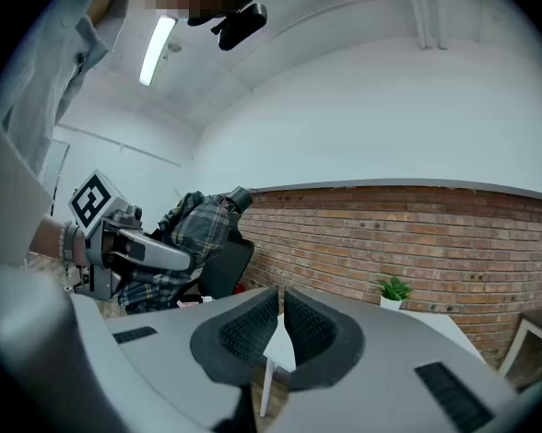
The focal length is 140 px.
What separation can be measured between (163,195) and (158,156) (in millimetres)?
853

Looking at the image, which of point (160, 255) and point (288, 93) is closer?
point (160, 255)

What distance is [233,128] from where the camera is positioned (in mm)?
1769

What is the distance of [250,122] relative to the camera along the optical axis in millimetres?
1503

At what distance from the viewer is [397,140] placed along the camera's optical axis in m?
0.537

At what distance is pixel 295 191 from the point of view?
1122mm

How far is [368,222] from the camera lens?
72.5 centimetres

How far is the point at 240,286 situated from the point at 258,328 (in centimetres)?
136.9

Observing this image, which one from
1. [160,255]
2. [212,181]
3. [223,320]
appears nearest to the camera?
[223,320]

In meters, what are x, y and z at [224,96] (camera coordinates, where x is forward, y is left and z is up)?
(1.990, 0.867, 2.164)

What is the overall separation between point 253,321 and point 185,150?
3641mm

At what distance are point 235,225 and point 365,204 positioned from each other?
2.940 feet

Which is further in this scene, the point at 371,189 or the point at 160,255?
the point at 371,189

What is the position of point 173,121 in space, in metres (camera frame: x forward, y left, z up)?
(2.459, 2.247, 2.164)

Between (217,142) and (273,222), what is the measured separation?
5.834 ft

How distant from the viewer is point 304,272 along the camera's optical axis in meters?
0.937

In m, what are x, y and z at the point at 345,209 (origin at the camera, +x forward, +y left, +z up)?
(0.833, -0.483, 0.045)

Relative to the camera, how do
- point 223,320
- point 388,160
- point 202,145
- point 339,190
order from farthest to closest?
point 202,145, point 339,190, point 388,160, point 223,320

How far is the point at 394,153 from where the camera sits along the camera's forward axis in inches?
21.73

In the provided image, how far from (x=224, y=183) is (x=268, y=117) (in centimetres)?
90.3

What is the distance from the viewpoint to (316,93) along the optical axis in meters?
0.939

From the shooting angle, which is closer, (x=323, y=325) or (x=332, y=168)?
(x=323, y=325)

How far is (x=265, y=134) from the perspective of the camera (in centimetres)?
125.6
